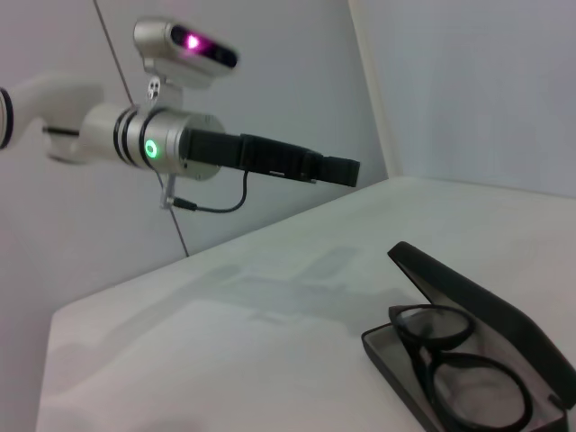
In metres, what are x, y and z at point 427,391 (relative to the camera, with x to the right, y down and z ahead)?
(0.086, 0.113, 0.356)

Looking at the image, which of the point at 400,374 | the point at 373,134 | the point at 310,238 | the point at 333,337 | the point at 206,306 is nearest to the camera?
the point at 400,374

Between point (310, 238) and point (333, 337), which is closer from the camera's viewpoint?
point (333, 337)

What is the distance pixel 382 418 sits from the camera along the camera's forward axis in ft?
1.229

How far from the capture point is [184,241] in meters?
0.823

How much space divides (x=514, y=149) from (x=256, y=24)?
39.7cm

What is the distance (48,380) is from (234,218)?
370 mm

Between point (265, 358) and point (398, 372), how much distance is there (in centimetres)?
14.2

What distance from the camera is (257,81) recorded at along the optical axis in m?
0.814

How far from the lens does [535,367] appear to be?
1.002 ft

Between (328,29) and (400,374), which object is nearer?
(400,374)

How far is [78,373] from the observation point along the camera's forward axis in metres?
0.554

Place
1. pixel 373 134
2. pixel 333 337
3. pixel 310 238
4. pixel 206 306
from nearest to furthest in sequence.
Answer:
1. pixel 333 337
2. pixel 206 306
3. pixel 310 238
4. pixel 373 134

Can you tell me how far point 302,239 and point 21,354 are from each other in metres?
0.414

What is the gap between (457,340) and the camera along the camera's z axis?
1.222ft

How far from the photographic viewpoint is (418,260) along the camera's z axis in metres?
0.387

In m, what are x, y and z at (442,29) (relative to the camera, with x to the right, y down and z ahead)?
(0.188, -0.240, 0.699)

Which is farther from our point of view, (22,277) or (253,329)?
(22,277)

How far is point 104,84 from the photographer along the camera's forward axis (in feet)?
2.341

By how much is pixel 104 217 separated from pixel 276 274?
0.267 m

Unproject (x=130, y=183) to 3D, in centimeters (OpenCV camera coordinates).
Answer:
(-22.7, -4.8, 76.2)

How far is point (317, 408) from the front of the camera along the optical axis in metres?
0.404

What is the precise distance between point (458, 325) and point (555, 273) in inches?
6.52
